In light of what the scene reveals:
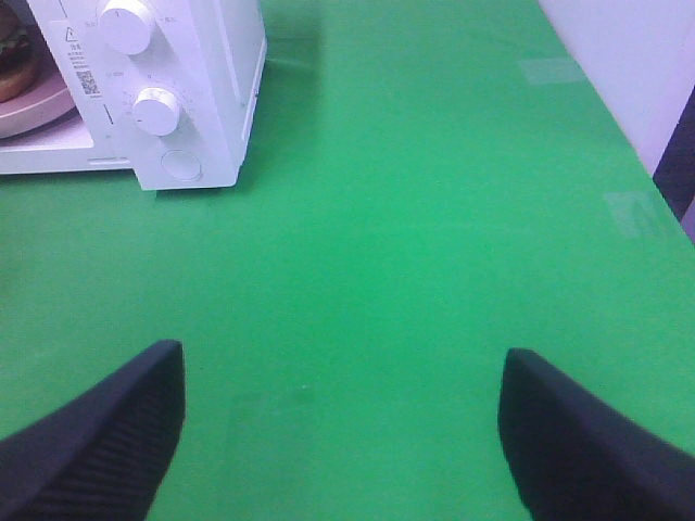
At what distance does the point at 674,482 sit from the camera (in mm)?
71

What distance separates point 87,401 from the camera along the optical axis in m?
0.087

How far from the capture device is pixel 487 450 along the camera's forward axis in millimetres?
353

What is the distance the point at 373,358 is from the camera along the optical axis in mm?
402

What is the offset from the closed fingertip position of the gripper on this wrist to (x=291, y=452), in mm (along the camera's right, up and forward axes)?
(-37, -108, 238)

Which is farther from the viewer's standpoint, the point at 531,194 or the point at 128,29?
the point at 531,194

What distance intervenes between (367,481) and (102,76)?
362 mm

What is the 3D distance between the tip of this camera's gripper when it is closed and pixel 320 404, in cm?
27.3

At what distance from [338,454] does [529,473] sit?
26.7 cm

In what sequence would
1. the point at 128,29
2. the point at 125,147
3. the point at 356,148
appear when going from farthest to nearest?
1. the point at 356,148
2. the point at 125,147
3. the point at 128,29

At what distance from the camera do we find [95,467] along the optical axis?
74 millimetres

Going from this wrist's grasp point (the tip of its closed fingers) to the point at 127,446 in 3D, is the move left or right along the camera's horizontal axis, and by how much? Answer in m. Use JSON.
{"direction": "left", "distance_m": 0.035}

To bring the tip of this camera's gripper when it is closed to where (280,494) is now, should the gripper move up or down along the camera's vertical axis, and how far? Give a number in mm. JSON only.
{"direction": "down", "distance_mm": 128}

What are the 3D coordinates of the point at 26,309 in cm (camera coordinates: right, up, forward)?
(-26.4, -5.7, 45.0)

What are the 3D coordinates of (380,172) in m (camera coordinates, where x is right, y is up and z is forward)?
(0.033, 0.069, 0.546)

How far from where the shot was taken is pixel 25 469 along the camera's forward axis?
66 mm

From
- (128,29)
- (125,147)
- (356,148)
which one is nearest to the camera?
(128,29)

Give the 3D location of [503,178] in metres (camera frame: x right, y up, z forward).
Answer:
(0.152, 0.060, 0.531)

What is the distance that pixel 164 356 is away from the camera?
10.3 centimetres

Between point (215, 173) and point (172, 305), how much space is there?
134 mm

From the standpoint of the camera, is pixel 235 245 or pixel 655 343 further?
pixel 235 245

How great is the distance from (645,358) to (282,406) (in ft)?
0.854

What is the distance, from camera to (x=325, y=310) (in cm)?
43.3

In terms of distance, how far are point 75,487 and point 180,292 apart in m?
0.400

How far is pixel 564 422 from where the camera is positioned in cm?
9.5

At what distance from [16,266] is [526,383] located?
498mm
